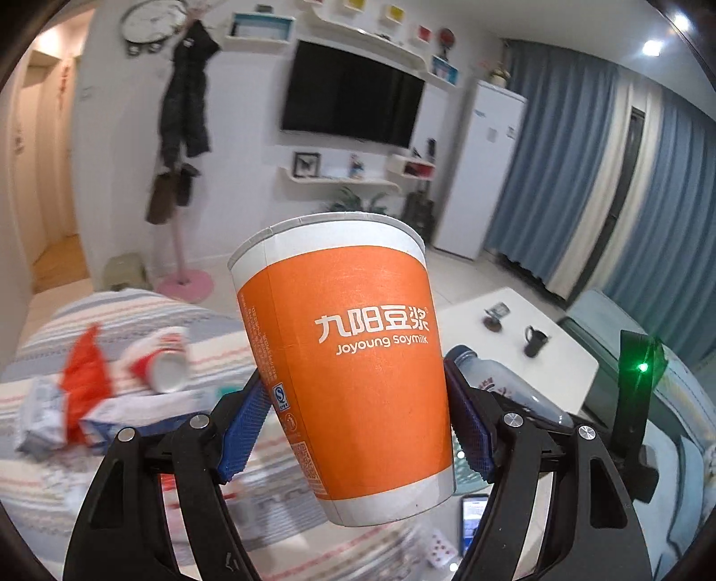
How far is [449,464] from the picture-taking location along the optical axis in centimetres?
8.4

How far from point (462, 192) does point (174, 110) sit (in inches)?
88.20

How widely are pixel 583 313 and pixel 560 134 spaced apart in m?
1.69

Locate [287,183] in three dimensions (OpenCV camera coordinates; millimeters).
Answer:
(-471, -749, 1697)

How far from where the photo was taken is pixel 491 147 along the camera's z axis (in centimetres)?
193.0

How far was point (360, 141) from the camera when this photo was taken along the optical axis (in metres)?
1.80

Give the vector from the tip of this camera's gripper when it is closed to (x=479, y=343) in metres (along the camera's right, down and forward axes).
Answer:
(0.439, 0.141, 0.796)

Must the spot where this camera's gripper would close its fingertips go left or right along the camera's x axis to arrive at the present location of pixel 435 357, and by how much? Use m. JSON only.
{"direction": "right", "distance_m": 0.028}

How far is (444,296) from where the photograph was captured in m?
1.94

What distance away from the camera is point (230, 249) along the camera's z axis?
5.645ft

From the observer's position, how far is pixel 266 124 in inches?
54.11

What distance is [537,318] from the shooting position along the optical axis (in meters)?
1.16

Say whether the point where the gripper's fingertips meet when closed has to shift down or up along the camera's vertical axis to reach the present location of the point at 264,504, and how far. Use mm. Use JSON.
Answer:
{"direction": "down", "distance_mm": 146}

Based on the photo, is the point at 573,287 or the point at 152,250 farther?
the point at 573,287

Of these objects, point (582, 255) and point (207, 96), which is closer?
point (207, 96)

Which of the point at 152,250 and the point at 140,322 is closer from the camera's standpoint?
the point at 140,322

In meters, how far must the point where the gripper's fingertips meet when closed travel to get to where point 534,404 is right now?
0.18

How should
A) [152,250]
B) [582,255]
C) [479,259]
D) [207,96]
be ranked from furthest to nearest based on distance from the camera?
[479,259] > [582,255] > [152,250] > [207,96]

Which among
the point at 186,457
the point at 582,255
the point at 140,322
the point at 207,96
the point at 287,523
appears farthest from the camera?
the point at 582,255

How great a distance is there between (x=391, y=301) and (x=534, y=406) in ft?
0.66

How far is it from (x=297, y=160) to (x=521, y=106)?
1943 millimetres

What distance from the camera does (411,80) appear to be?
1591mm

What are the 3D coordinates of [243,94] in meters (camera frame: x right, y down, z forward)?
(-0.667, -1.168, 1.173)

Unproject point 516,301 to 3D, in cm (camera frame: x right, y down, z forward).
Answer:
(80.7, 3.1, 124.8)

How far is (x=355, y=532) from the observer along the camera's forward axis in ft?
0.57

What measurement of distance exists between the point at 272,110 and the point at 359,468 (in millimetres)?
1801

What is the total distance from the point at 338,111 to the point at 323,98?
14.6 centimetres
